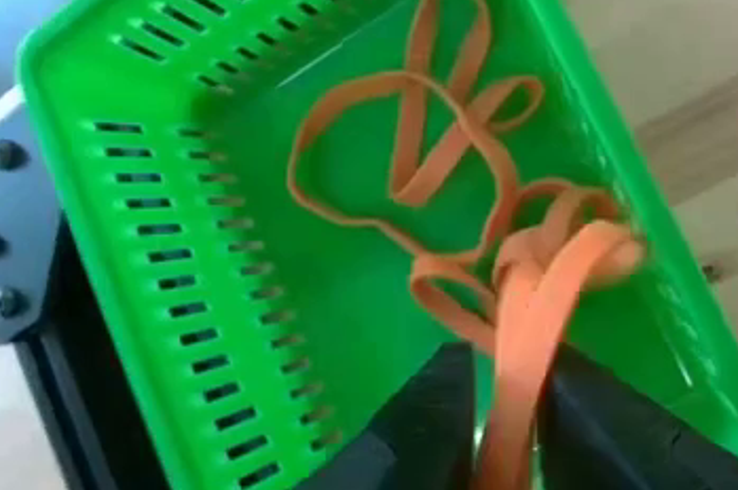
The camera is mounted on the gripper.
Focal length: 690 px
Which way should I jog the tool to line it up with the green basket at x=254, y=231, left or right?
left

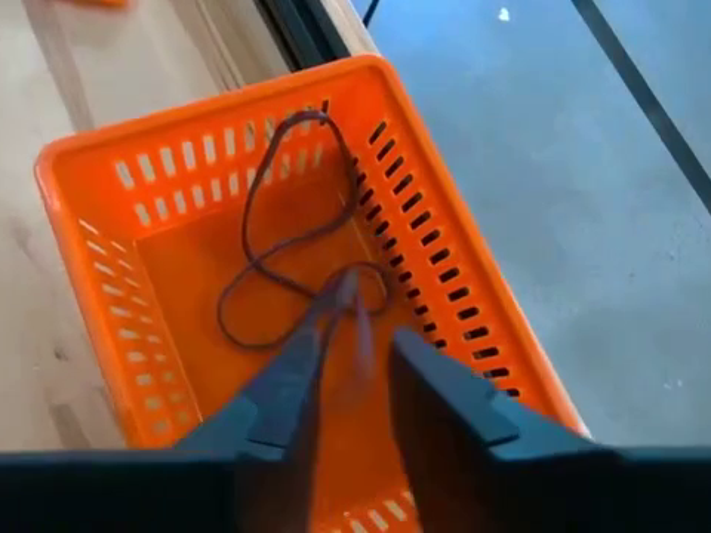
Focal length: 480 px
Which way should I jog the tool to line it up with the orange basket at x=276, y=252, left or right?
left

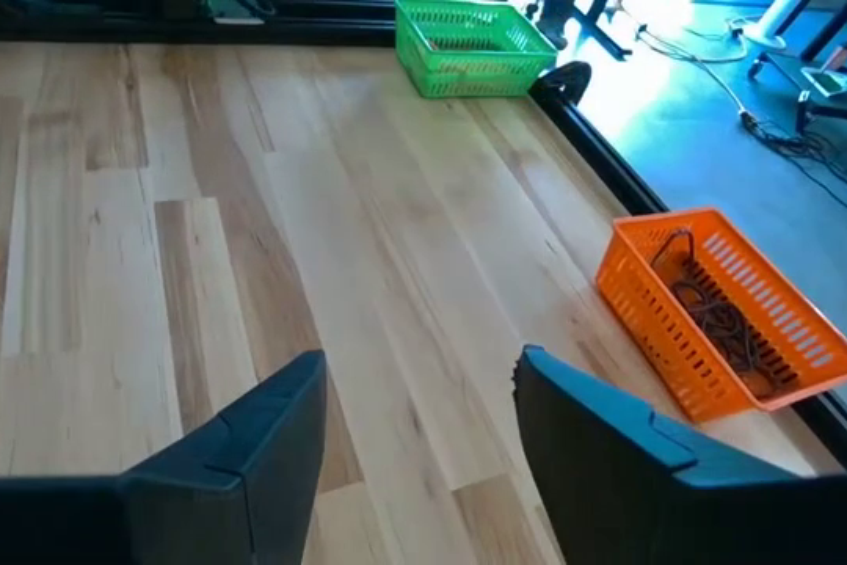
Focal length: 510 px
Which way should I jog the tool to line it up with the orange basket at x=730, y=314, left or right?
right

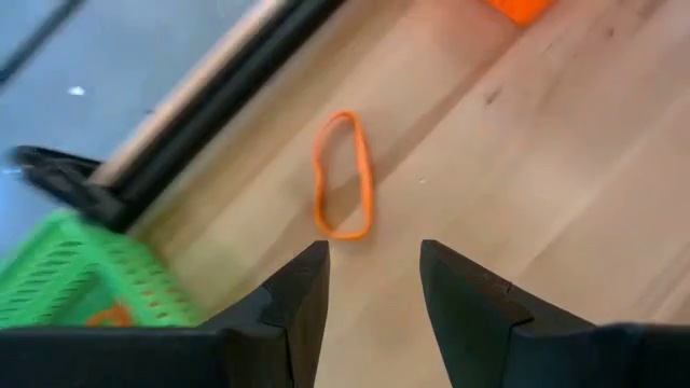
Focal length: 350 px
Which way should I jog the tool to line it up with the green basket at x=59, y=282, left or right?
left

